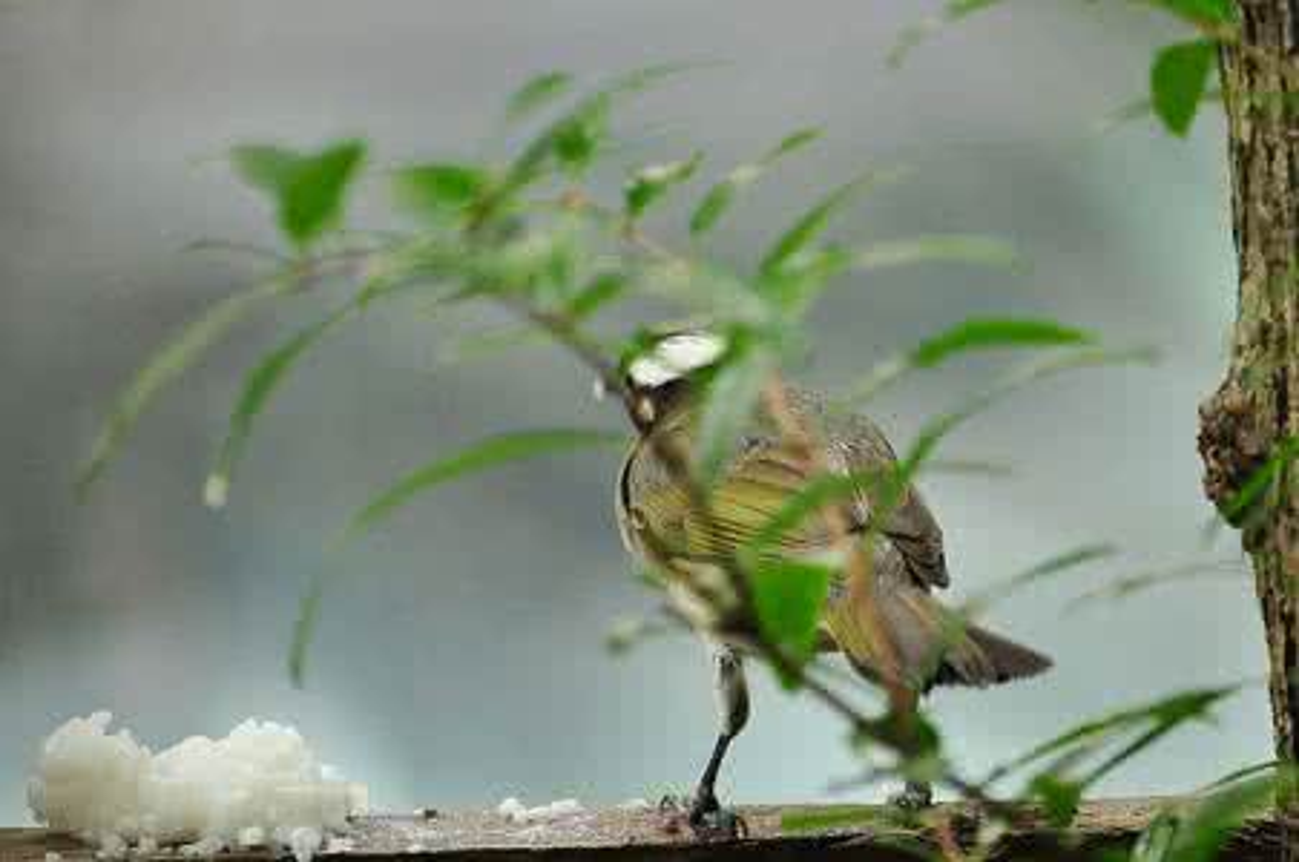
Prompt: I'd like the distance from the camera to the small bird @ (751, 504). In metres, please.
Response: 0.983 m.

